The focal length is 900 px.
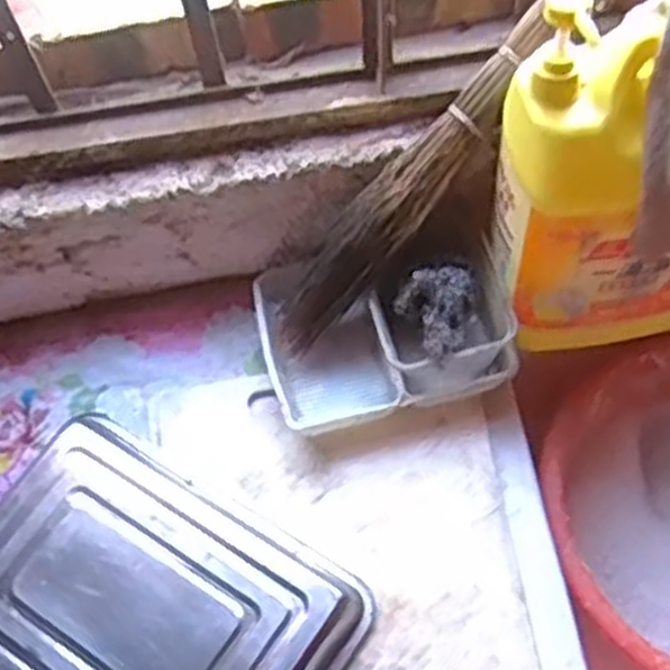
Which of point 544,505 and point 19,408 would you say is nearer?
point 544,505

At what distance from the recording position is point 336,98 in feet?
2.575

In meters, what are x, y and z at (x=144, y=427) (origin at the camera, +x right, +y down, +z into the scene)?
(-0.175, 0.087, 0.823)

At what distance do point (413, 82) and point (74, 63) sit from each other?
28.3cm

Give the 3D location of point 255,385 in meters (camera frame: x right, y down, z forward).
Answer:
(-0.073, 0.049, 0.834)

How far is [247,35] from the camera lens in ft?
2.643

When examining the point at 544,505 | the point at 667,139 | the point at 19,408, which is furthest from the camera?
the point at 19,408

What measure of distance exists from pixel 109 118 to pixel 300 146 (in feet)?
0.531

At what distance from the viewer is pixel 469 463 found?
0.777 metres

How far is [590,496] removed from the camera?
0.844 m

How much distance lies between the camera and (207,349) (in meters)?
0.868

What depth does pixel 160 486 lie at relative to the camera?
0.755 meters

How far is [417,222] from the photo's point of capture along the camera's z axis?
773 millimetres

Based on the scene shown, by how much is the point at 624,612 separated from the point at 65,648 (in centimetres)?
50.2

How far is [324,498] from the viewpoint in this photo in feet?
2.521

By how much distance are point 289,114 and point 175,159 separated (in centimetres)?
10.6

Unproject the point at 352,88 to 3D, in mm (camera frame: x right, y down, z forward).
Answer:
(15, -198, 784)

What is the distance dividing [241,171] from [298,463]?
253 mm

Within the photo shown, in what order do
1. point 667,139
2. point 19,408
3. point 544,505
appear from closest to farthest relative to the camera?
point 667,139, point 544,505, point 19,408

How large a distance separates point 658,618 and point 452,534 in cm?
22.9

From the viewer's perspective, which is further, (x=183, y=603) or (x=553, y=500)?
(x=553, y=500)

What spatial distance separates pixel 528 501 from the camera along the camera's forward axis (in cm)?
76.1

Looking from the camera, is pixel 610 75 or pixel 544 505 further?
pixel 544 505
